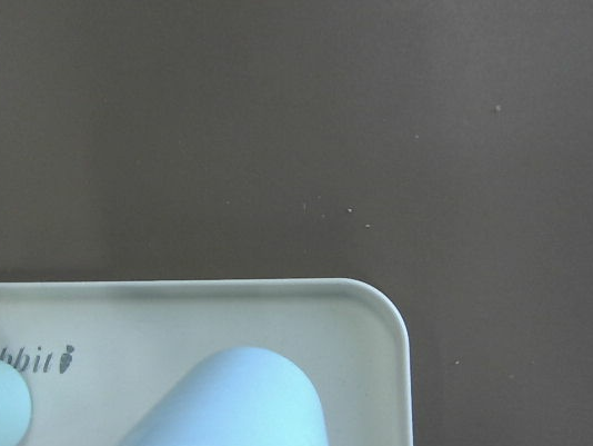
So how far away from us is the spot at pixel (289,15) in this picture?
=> 10.7 inches.
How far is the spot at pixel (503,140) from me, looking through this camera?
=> 10.1 inches.
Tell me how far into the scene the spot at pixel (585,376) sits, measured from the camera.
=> 9.5 inches.
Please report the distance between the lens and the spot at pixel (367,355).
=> 9.9 inches.
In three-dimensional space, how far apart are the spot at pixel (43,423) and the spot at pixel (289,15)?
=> 9.9 inches.
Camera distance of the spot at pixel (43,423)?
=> 10.4 inches.
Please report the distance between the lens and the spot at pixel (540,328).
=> 9.7 inches.
